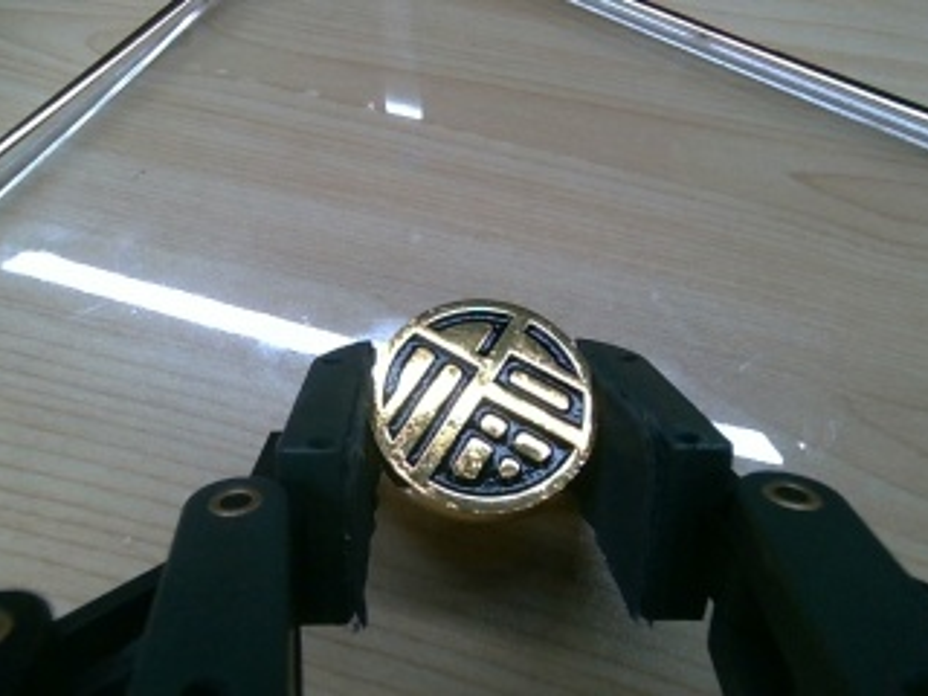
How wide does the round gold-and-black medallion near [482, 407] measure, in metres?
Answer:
Approximately 0.029 m.
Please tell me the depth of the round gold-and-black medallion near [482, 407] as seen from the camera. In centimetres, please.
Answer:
Approximately 8.6 cm.
